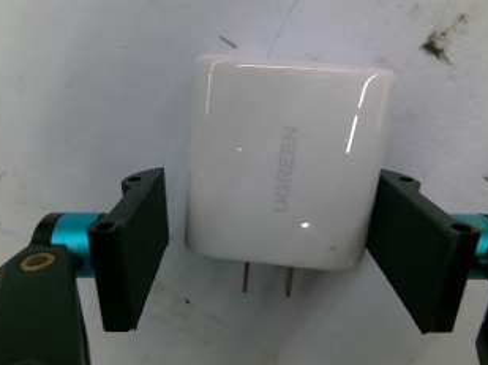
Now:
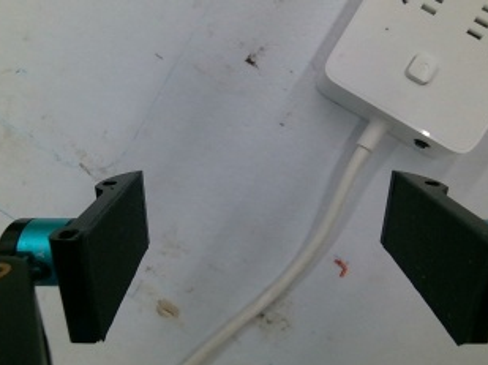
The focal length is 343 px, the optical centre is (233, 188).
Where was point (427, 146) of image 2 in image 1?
out of view
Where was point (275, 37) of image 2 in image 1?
out of view
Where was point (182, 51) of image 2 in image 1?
[281, 28]
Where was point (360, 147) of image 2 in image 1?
out of view
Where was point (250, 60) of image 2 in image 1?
[432, 46]
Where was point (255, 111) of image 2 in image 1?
[435, 154]
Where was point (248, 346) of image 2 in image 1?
out of view
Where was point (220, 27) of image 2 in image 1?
out of view
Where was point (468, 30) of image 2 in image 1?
out of view
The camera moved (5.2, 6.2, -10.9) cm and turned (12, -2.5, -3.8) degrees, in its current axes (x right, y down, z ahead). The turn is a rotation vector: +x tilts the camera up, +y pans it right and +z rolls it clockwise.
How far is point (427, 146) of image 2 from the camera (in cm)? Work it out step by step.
Same point in image 1: out of view, so can't triangulate
Depth ≈ 18.0 cm
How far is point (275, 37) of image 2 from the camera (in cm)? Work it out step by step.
Same point in image 1: out of view, so can't triangulate
Depth ≈ 20.6 cm
